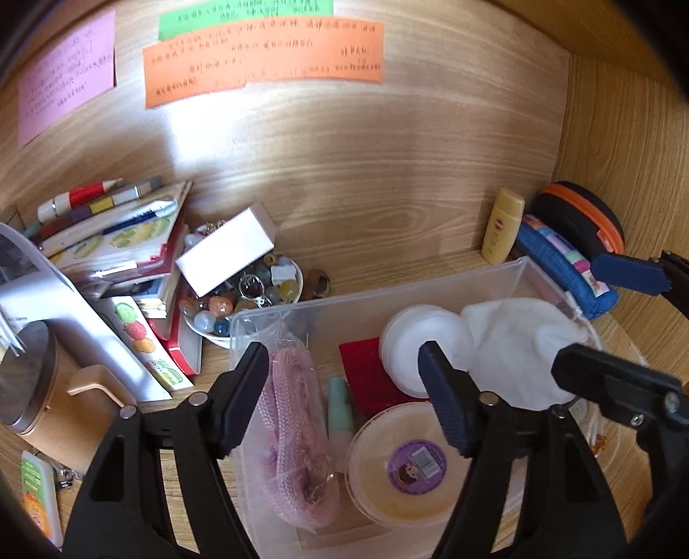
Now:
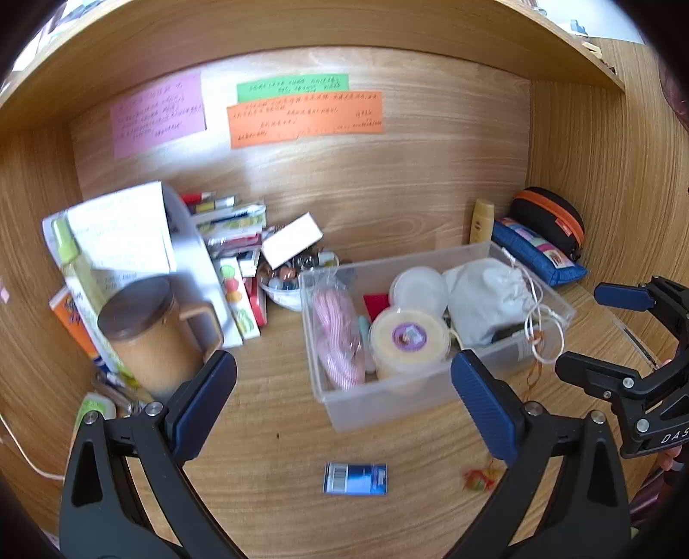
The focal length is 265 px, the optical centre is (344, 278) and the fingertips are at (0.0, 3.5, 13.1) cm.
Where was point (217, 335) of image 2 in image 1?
[128, 404]
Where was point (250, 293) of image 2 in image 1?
[168, 337]
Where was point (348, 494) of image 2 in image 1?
out of view
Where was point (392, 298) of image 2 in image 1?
[386, 354]
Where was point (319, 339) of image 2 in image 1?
[260, 452]
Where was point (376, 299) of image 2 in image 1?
[359, 351]
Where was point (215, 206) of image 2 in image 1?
[114, 203]
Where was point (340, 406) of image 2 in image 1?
out of view
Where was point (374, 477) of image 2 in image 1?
out of view
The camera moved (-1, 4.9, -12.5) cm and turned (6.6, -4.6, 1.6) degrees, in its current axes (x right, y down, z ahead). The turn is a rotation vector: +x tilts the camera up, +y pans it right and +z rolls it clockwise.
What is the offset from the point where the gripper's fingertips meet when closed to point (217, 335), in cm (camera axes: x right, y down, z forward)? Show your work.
Match in image 1: (128, 404)
Lens distortion: too large to triangulate
Depth ≈ 25.2 cm
Right of the camera ≈ -13.3 cm
Down from the camera ≈ 6.1 cm
Offset = (right, down, depth) − fingertips = (-13.3, 6.1, 25.2) − (0.0, 3.5, 13.1) = (-13.3, 2.6, 12.1) cm
Between the fingers? no
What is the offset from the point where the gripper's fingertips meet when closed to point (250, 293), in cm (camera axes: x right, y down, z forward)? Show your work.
Match in image 1: (168, 337)
Lens distortion: too large to triangulate
Depth ≈ 29.2 cm
Right of the camera ≈ -10.8 cm
Down from the camera ≈ 1.7 cm
Offset = (right, down, depth) − fingertips = (-10.8, 1.7, 29.2) − (0.0, 3.5, 13.1) = (-10.8, -1.8, 16.1) cm
Between the fingers? no
